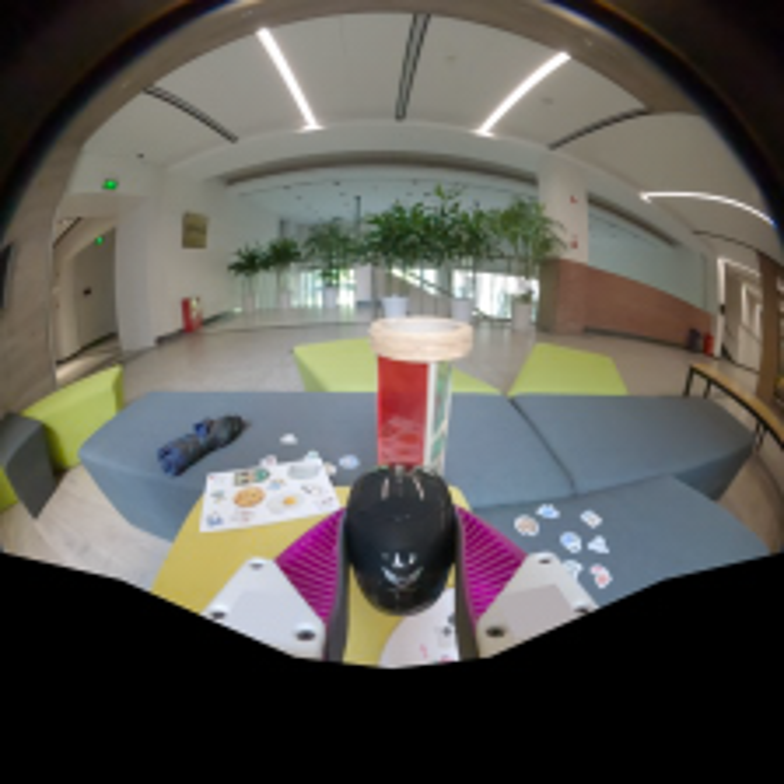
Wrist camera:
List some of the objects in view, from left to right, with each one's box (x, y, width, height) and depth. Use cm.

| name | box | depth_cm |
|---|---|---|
| framed wall picture | [182, 214, 24, 34] | 409.0 |
| green potted plant | [228, 245, 34, 67] | 550.1 |
| green potted plant | [266, 238, 35, 70] | 554.5 |
| yellow-green ottoman | [294, 340, 206, 56] | 116.2 |
| green potted plant | [304, 220, 53, 88] | 553.1 |
| red cylindrical container | [371, 318, 101, 154] | 27.1 |
| green potted plant | [497, 196, 70, 133] | 371.7 |
| yellow-green ottoman | [508, 343, 118, 53] | 117.9 |
| small sticker | [514, 514, 25, 22] | 42.5 |
| small sticker | [560, 532, 21, 21] | 37.2 |
| small sticker | [564, 560, 20, 21] | 32.0 |
| small sticker | [588, 536, 21, 17] | 34.9 |
| small sticker | [592, 564, 20, 24] | 29.2 |

